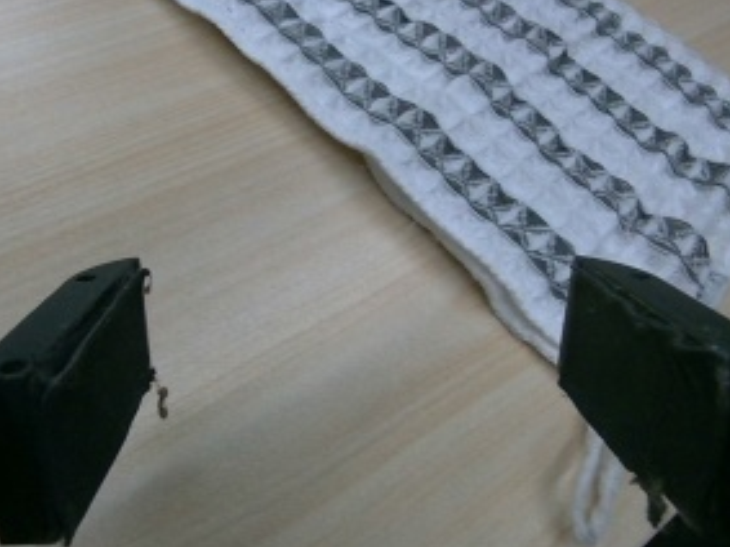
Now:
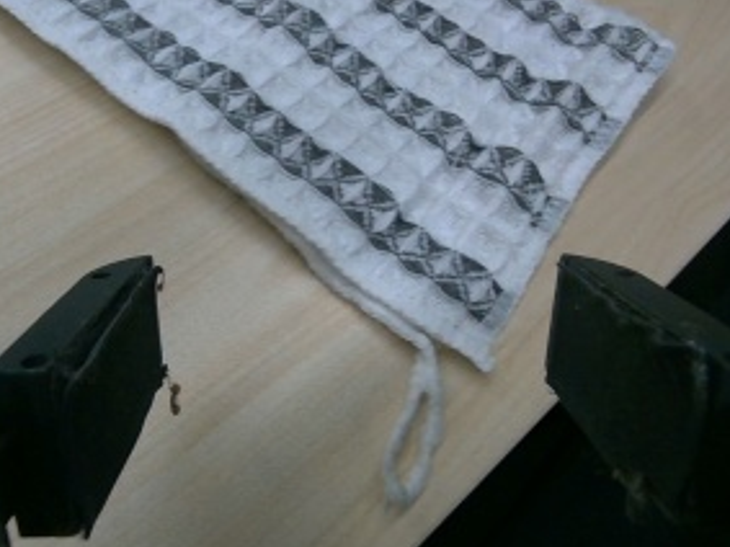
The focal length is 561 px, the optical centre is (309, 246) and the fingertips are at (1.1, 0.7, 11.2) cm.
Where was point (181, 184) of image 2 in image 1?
[367, 210]
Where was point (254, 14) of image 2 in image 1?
[439, 60]
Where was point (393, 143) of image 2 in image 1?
[572, 200]
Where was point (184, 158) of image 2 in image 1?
[370, 185]
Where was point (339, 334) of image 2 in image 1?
[515, 374]
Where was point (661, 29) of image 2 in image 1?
out of view
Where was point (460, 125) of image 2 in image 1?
[631, 192]
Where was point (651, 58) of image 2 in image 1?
out of view
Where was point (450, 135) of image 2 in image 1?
[622, 200]
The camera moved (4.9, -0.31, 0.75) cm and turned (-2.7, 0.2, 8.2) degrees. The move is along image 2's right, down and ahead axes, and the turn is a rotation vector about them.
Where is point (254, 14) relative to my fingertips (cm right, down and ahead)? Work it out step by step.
Match in image 1: (439, 60)
Lens distortion: small
With the camera's turn undone = (439, 60) rotated by (2.7, -0.2, -8.2) degrees = (409, 13)
Shift in x = 409 − 254 = 155 px
Pixels from centre = 409 − 309 = 100 px
Depth = (focal length × move right − pixels from centre × move ahead) ÷ shift = (561 × 4.9 − 100 × 0.75) ÷ 155 = (2748.9 − 75) ÷ 155 = 2673.9 ÷ 155 = 17.3 cm
Right of the camera = (x − centre x) × depth ÷ focal length = (254 − 309) × 17.3 ÷ 561 = -1.7 cm
Down from the camera = (y − centre y) × depth ÷ focal length = (14 − 246) × 17.3 ÷ 561 = -7.2 cm
Offset = (right, down, depth) − fingertips = (-1.7, -7.2, 17.3) − (1.1, 0.7, 11.2) = (-2.8, -7.9, 6.1) cm
Between the fingers? no
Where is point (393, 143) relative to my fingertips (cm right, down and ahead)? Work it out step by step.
Match in image 1: (572, 200)
Lens distortion: small
With the camera's turn undone = (572, 200) rotated by (2.7, -0.2, -8.2) degrees = (560, 136)
Shift in x = 560 − 393 = 167 px
Pixels from centre = 560 − 309 = 251 px
Depth = (focal length × move right − pixels from centre × move ahead) ÷ shift = (561 × 4.9 − 251 × 0.75) ÷ 167 = (2748.9 − 188.25) ÷ 167 = 2560.65 ÷ 167 = 15.3 cm
Right of the camera = (x − centre x) × depth ÷ focal length = (393 − 309) × 15.3 ÷ 561 = 2.3 cm
Down from the camera = (y − centre y) × depth ÷ focal length = (143 − 246) × 15.3 ÷ 561 = -2.8 cm
Offset = (right, down, depth) − fingertips = (2.3, -2.8, 15.3) − (1.1, 0.7, 11.2) = (1.2, -3.5, 4.1) cm
Between the fingers? no
